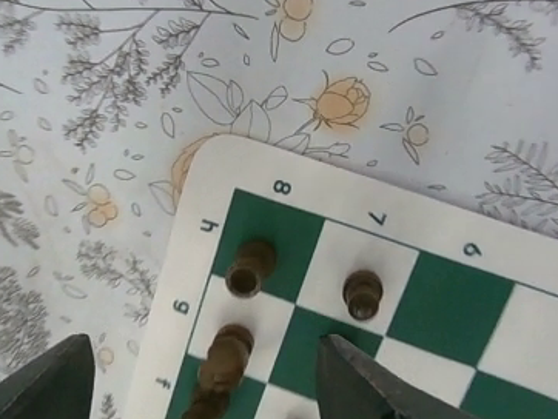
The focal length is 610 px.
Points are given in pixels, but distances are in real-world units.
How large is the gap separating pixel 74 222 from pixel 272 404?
0.376 ft

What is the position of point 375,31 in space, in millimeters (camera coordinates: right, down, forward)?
(33, -63, 228)

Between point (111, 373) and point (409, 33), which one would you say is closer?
point (409, 33)

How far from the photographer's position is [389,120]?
0.23 m

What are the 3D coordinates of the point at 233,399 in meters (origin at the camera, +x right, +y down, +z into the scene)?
(-0.019, 0.082, 0.253)

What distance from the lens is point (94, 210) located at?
0.25 meters

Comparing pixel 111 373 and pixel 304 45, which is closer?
pixel 304 45

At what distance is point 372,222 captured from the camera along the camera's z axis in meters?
0.24

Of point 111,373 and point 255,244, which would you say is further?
point 111,373

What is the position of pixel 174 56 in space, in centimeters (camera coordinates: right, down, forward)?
(-4.1, -5.9, 23.7)

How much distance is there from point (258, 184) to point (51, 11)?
0.352 ft

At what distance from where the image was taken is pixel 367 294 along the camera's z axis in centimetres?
21.9

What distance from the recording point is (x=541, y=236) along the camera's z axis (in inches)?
9.03

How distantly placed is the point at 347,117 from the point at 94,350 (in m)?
0.15

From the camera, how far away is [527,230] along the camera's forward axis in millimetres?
230

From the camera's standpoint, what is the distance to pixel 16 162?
0.25 metres

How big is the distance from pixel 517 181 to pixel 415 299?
2.20 inches

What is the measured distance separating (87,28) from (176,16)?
3.7cm

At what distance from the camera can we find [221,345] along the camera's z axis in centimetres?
23.1

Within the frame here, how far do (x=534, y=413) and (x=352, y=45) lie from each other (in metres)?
0.16

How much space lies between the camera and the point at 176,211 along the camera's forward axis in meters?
0.24
